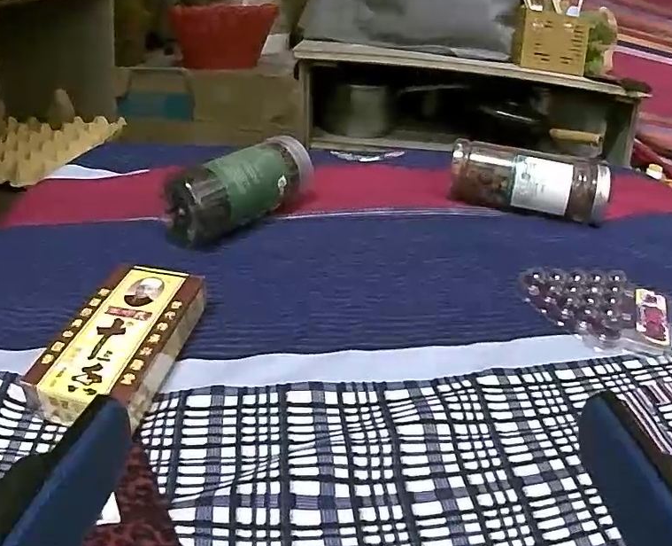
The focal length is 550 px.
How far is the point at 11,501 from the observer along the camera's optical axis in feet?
0.227

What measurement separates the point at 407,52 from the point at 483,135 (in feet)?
0.819

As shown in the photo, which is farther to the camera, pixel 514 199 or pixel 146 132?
pixel 146 132

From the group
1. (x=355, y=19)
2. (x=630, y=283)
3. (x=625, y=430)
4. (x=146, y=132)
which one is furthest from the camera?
(x=355, y=19)

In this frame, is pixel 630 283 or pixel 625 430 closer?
pixel 625 430

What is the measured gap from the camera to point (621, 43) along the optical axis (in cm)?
135.2

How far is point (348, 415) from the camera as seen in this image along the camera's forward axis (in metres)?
0.263

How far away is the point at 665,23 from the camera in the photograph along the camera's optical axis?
1.319m

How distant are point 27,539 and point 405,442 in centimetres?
20.0

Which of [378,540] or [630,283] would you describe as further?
[630,283]

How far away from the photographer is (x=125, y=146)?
542 mm

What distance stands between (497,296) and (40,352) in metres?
0.292

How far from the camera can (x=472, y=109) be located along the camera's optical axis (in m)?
1.156

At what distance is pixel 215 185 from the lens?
0.393m

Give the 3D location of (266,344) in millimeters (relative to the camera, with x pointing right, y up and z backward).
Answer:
(-40, -41, -310)

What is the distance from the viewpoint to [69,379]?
0.238 meters

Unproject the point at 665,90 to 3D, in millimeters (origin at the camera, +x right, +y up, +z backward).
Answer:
(1021, 555, -1411)

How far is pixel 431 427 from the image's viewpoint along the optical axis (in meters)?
0.252

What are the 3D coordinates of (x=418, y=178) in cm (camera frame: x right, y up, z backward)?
(8.2, 9.4, -53.7)

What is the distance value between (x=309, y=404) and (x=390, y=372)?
0.164ft

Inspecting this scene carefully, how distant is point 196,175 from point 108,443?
0.318m

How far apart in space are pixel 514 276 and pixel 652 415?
15.6 centimetres

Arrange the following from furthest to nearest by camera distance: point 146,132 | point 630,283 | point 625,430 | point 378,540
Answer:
point 146,132 → point 630,283 → point 378,540 → point 625,430
